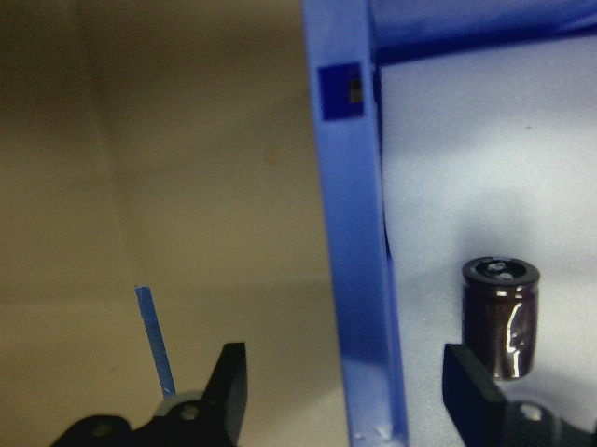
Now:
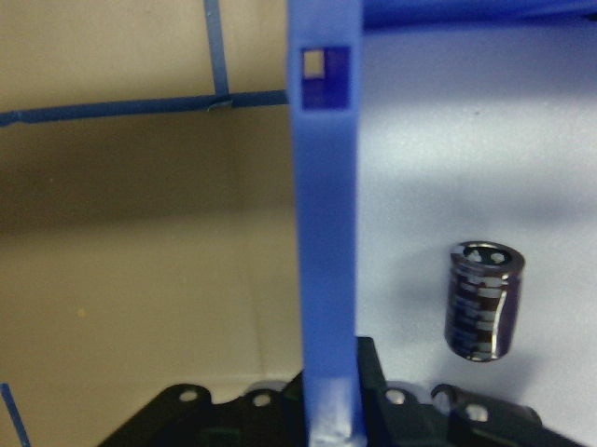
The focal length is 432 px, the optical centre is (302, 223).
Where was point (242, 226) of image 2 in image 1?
out of view
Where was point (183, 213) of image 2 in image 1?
out of view
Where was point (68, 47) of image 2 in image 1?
out of view
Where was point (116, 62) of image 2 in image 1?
out of view
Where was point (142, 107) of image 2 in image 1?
out of view
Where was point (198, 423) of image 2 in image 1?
on the gripper
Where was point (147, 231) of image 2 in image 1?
out of view
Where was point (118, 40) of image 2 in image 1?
out of view
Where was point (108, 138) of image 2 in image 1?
out of view
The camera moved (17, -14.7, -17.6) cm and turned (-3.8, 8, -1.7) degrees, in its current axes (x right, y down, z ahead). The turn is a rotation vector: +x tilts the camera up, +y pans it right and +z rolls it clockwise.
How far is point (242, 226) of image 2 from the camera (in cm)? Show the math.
Match in image 1: out of view, so can't triangulate
Estimated depth ≈ 35.4 cm
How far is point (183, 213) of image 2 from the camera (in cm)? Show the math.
Match in image 1: out of view, so can't triangulate
Estimated depth ≈ 35.2 cm
